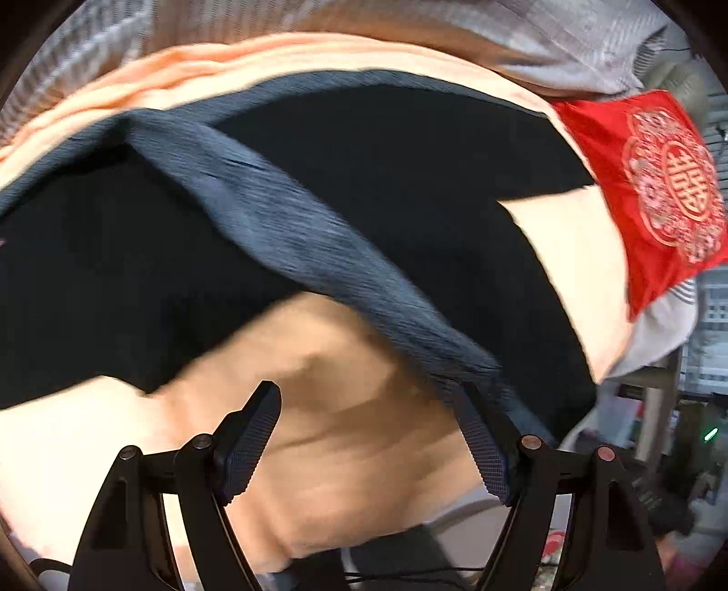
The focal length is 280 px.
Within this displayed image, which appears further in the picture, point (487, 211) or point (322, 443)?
point (487, 211)

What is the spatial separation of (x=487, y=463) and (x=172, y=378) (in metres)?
0.150

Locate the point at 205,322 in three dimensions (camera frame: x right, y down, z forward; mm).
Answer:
(-83, 6, 127)

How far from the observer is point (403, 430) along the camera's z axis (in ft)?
0.465

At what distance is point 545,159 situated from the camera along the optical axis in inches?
8.50

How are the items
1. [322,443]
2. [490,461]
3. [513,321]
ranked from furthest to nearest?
[513,321] → [322,443] → [490,461]

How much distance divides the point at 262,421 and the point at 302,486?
0.063m

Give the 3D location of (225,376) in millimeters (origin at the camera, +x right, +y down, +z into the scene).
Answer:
(-72, 34, 127)

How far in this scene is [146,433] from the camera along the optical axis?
114 mm

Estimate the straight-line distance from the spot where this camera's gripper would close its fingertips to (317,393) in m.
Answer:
0.025

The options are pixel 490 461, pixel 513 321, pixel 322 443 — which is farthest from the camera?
pixel 513 321

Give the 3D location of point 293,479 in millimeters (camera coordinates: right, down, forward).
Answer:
(-37, 88, 123)

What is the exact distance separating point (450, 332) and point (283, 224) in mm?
107

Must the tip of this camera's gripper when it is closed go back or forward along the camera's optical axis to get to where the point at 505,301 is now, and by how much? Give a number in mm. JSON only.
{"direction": "forward", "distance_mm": 40}

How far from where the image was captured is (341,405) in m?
0.136

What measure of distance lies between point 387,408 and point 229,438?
0.293 ft

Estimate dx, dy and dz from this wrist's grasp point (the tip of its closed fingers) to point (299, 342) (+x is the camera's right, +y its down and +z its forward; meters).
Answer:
(-0.033, -0.019, 0.007)

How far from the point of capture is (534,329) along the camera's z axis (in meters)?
0.178

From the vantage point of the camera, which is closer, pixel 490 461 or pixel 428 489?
pixel 490 461

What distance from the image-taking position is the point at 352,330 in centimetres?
14.3

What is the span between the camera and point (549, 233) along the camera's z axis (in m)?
0.197

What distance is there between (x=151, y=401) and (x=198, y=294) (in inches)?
2.73

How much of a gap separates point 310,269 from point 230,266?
0.043 metres

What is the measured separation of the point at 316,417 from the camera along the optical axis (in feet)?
0.435

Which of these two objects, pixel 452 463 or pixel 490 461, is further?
pixel 452 463

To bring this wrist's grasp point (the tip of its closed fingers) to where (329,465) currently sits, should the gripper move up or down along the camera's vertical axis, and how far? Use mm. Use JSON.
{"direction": "down", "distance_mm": 46}

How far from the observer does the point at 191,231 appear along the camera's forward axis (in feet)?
0.418
